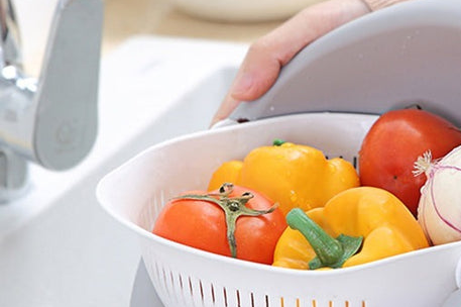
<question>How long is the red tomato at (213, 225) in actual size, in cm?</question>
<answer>6.5 cm</answer>
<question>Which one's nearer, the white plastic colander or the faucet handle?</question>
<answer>the white plastic colander</answer>
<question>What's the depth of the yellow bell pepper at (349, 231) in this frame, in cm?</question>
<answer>108.5 cm</answer>
